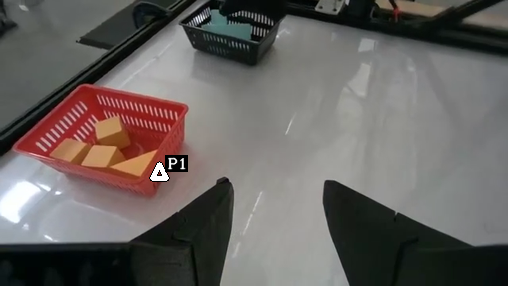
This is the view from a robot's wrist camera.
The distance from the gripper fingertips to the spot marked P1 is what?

about 21.2 cm

